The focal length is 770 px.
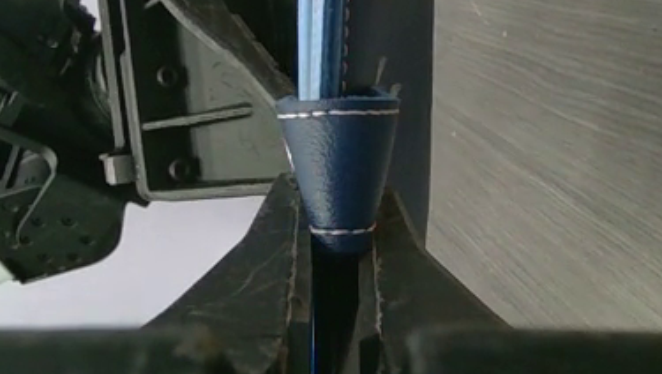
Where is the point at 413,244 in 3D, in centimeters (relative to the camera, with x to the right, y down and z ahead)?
(1.2, 0.8, 10.7)

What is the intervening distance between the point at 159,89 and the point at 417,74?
0.12 metres

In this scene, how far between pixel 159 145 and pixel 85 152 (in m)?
0.11

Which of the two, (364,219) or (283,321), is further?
(364,219)

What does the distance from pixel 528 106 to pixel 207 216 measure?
499mm

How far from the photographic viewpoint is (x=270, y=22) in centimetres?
25.2

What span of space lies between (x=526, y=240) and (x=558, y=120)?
2.44 inches

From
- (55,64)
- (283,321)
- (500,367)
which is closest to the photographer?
(500,367)

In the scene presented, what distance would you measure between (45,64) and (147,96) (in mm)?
94

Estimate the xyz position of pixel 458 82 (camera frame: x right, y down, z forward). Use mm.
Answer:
(82, -68, 486)

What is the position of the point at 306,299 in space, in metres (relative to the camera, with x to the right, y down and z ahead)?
(-0.003, 0.013, 0.091)

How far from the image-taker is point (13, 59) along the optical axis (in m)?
0.31

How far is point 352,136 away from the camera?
0.357 feet

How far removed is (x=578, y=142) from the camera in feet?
1.17

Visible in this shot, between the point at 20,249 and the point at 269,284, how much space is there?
0.30 m

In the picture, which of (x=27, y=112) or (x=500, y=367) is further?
(x=27, y=112)

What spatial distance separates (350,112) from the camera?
0.11m

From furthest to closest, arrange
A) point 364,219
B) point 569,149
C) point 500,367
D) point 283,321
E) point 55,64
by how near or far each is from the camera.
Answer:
point 569,149
point 55,64
point 364,219
point 283,321
point 500,367

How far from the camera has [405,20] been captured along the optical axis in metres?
0.14

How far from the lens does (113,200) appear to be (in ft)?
1.14

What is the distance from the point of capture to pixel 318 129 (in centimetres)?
10.9

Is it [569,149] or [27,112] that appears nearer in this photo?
[27,112]

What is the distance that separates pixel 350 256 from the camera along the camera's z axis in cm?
10.6
